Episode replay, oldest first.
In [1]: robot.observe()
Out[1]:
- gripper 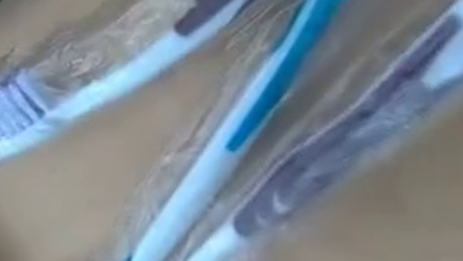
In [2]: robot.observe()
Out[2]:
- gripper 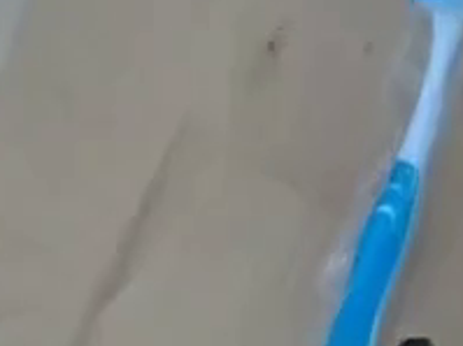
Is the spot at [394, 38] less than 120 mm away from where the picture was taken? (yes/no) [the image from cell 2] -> no
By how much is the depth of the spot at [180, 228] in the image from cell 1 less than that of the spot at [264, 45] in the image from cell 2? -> 57 mm
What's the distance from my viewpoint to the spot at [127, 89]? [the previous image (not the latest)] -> ~130 mm
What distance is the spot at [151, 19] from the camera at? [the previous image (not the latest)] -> ~127 mm
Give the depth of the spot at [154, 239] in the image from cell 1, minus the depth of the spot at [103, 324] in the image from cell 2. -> -81 mm
